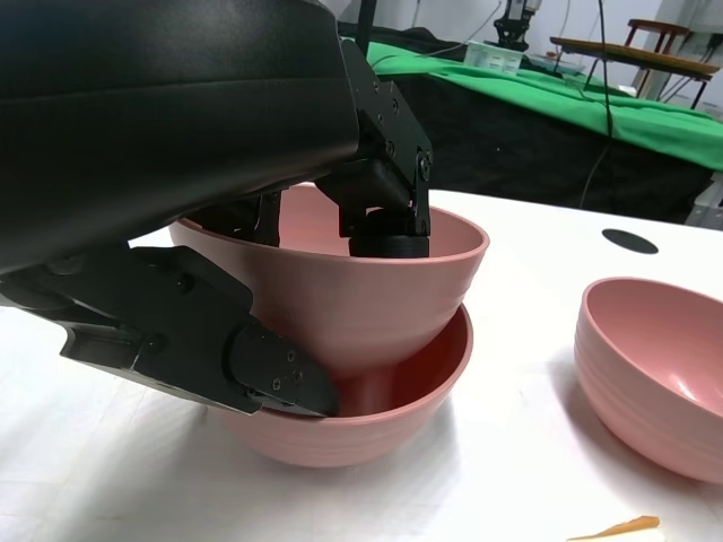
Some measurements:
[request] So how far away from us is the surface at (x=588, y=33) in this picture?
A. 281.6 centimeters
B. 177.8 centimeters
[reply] B
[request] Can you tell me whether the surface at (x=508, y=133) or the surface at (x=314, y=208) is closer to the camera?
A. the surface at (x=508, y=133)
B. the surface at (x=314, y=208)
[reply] B
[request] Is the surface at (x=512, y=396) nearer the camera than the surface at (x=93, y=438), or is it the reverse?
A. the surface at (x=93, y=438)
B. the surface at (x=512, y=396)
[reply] A
